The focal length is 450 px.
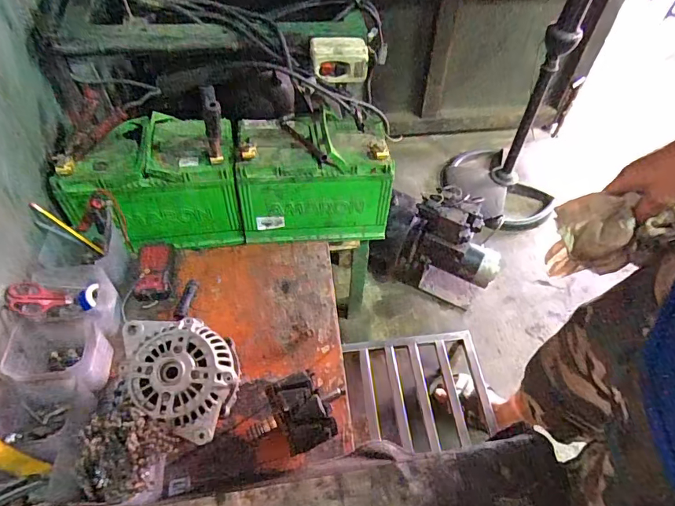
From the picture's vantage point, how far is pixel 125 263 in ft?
2.83

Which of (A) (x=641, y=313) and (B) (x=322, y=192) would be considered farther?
(B) (x=322, y=192)

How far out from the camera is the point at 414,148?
1801 mm

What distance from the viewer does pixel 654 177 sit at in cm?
50.0

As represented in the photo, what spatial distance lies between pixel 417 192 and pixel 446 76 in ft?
1.47

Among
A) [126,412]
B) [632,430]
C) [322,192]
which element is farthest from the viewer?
[322,192]

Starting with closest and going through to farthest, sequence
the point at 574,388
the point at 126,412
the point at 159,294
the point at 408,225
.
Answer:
the point at 126,412, the point at 574,388, the point at 159,294, the point at 408,225

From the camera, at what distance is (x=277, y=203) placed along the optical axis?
0.89 m

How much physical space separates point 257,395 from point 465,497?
331 mm

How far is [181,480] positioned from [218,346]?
0.633 ft

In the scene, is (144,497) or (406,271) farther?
(406,271)

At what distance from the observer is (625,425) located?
0.48 meters

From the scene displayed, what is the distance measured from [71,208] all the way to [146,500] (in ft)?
1.67

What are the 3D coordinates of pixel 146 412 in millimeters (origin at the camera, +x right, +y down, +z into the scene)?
(-235, 198, 570)

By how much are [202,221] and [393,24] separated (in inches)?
36.50

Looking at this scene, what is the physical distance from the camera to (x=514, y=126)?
72.27 inches

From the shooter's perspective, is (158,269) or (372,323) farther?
(372,323)

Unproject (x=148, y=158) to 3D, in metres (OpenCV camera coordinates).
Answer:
(-0.333, -0.168, 0.818)

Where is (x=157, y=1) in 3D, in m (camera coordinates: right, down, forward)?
(-0.310, -0.436, 0.798)

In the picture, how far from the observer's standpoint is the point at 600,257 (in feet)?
1.90

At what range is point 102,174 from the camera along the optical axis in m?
0.78

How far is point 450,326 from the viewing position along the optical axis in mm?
1309

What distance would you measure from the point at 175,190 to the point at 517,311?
101.7 centimetres
